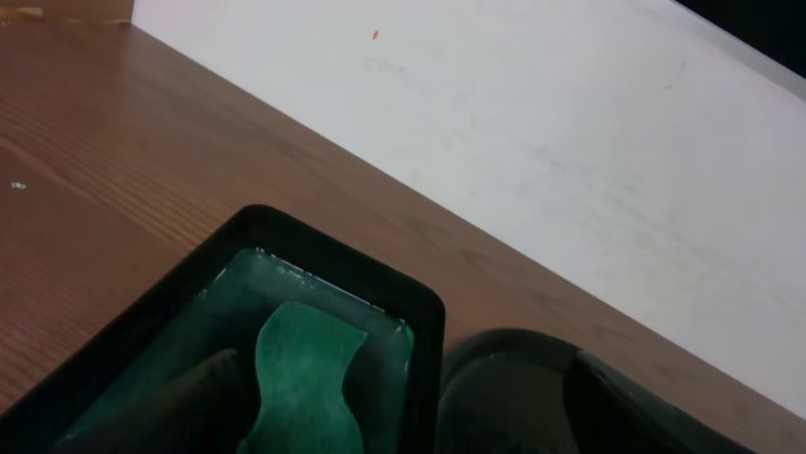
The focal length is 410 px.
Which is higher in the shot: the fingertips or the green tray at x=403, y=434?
the fingertips
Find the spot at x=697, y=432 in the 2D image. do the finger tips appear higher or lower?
higher
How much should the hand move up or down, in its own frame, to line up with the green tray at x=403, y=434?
down by 18.3 centimeters
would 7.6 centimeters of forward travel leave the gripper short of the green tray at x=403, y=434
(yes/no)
yes
